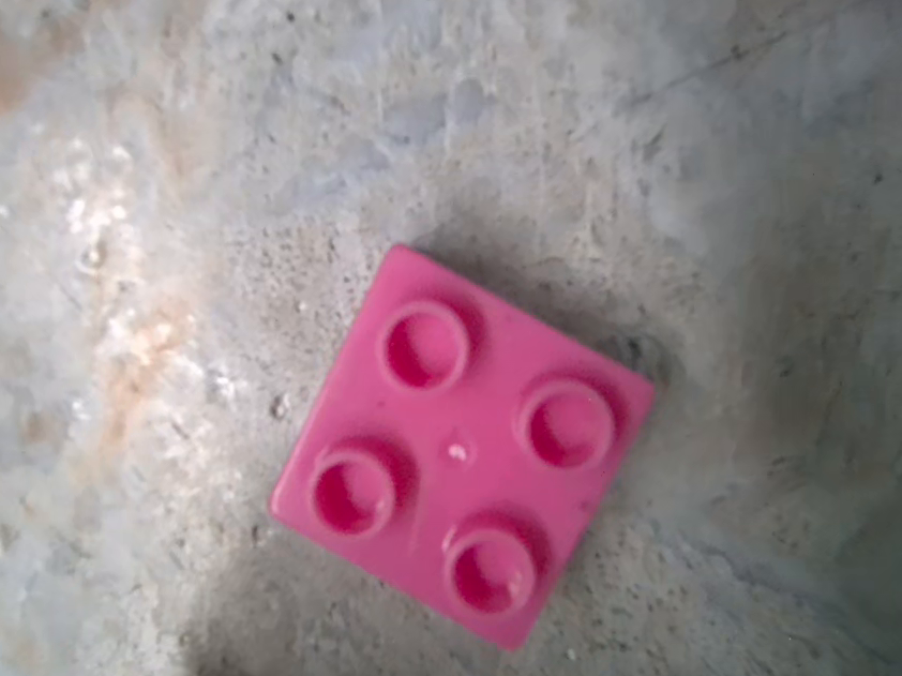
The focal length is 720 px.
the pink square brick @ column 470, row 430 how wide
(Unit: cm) 3.4 centimetres
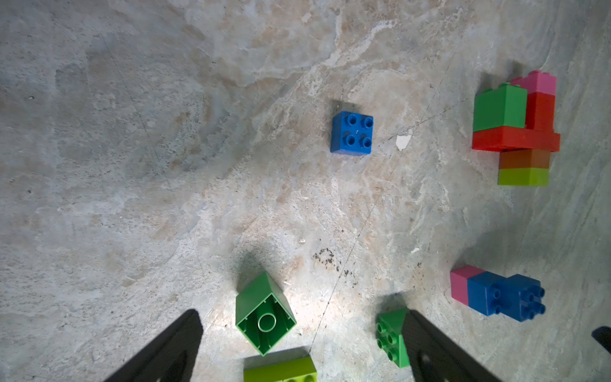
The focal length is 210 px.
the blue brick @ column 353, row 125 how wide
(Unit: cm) 3.6 centimetres
